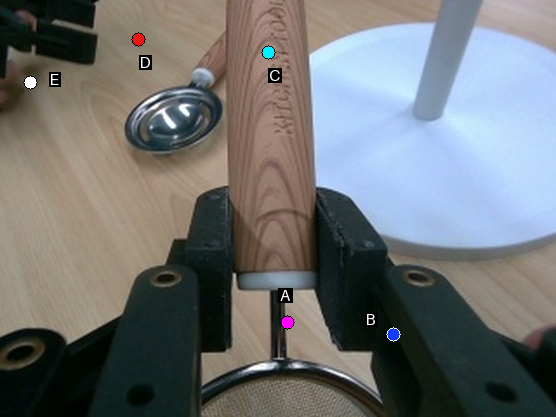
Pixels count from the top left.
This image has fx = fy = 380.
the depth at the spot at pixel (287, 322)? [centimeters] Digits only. 19.0
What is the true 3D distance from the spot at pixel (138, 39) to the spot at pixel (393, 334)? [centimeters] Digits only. 38.6
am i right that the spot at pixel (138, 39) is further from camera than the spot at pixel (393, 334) yes
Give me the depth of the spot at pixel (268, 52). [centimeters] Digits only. 10.1
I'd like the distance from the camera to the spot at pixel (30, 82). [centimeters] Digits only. 34.0
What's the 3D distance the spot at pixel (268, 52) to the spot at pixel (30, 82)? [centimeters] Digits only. 34.3
